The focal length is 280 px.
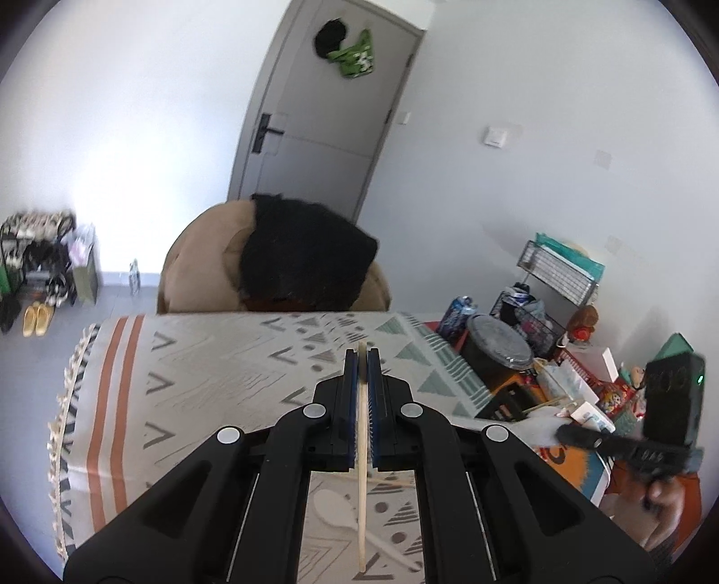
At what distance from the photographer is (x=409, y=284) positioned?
4.766ft

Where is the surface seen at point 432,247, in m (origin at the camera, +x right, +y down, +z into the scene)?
(0.356, -0.196, 1.314)

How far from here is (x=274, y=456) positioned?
6.0 cm

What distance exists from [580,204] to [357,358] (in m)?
1.003

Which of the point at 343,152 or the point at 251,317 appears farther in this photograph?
the point at 343,152

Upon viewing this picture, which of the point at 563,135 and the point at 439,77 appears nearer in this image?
the point at 563,135

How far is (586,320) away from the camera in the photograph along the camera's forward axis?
0.610 meters

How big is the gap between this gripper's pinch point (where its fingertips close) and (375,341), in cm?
41.4

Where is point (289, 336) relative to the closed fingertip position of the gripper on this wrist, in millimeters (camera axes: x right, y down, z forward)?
(-122, 50, 334)

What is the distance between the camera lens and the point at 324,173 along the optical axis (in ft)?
5.254

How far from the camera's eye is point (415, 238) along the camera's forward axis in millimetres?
1413

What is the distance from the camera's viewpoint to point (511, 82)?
32.85 inches

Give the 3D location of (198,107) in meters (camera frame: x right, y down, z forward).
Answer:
(-0.838, -0.942, 1.030)

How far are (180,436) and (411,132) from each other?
65.83 inches

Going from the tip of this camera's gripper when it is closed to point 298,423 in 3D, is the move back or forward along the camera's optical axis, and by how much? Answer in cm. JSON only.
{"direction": "back", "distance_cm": 5.7}

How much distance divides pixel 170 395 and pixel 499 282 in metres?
1.091

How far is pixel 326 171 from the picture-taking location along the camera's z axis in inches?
63.00

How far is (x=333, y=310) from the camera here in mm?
616

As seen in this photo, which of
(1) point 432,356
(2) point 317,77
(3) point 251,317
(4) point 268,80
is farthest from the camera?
(2) point 317,77

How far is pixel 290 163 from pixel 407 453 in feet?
5.426

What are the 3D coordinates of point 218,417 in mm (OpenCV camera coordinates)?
(-176, 161, 286)

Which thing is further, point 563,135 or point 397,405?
point 563,135

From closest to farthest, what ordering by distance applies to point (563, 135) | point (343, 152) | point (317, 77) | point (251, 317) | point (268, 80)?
1. point (251, 317)
2. point (563, 135)
3. point (268, 80)
4. point (317, 77)
5. point (343, 152)

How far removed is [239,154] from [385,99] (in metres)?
0.965

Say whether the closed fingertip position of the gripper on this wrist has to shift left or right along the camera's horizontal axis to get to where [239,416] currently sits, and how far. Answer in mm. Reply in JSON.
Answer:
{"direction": "left", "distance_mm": 151}

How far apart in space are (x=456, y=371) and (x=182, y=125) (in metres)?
1.607

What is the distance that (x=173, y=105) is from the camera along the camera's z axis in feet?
3.119
